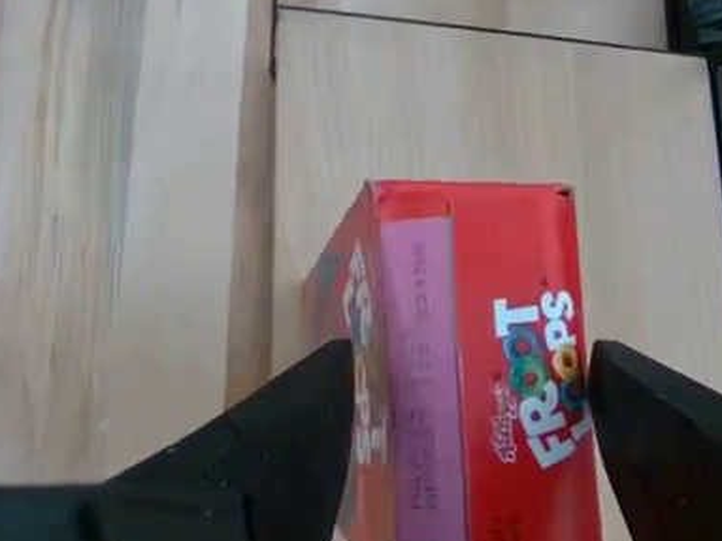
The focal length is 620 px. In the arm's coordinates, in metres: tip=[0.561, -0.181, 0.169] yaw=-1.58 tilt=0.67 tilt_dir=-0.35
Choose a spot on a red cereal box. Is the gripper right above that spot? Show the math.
Red cereal box: pixel (459, 391)
Going straight down, the gripper lands at: (474, 367)
Offset right in the picture ≈ -0.007 m
Offset up in the picture ≈ -0.005 m
Picture right, in the arm's axes = (cos(yaw), sin(yaw)) = (cos(-1.58), sin(-1.58)) = (-0.009, -1.000)
Picture up, in the arm's axes = (-sin(yaw), cos(yaw)) = (1.000, -0.009)
Move = offset right × picture right + offset up × picture up = -0.007 × (-0.009, -1.000) + (-0.005) × (1.000, -0.009) = (-0.005, 0.007) m
Target = tip + move = (0.561, -0.181) + (-0.005, 0.007) = (0.556, -0.174) m
Distance to move = √((-0.005)² + 0.007²) = 0.009 m
Lined up (within 0.02 m)? 0.009 < 0.02, so yes
